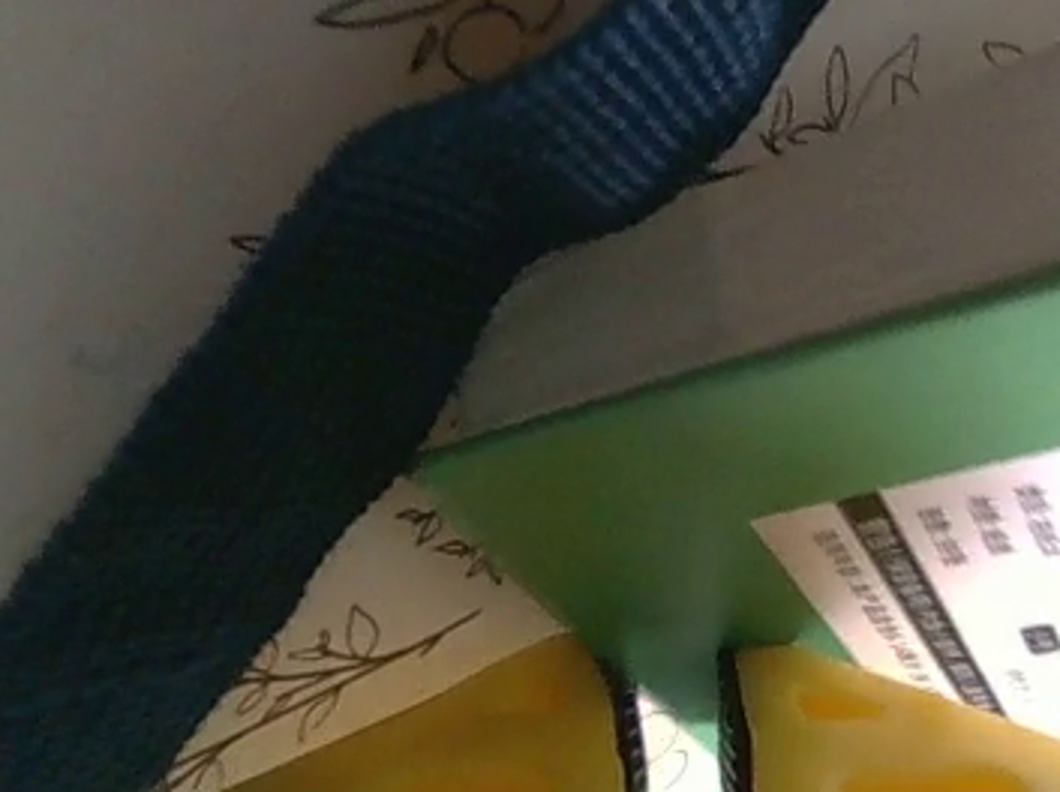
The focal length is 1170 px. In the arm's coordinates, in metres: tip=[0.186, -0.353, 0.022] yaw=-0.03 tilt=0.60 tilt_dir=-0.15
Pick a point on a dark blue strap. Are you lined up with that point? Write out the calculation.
Dark blue strap: pixel (575, 142)
Where the gripper would land, going straight down: (696, 690)
Gap right in the image ≈ -0.005 m
Gap up in the image ≈ 0.048 m
Image right, in the arm's axes = (cos(yaw), sin(yaw)) = (cos(-0.03), sin(-0.03)) = (1.000, -0.030)
Image up, in the arm's axes = (-sin(yaw), cos(yaw)) = (0.030, 1.000)
Move = gap right × image right + gap up × image up = -0.005 × (1.000, -0.030) + 0.048 × (0.030, 1.000) = (-0.004, 0.048) m
Target = tip + move = (0.186, -0.353) + (-0.004, 0.048) = (0.182, -0.305) m
Distance to move = √((-0.004)² + 0.048²) = 0.048 m
Lined up (within 0.02 m)? 0.048 ≥ 0.02, so no
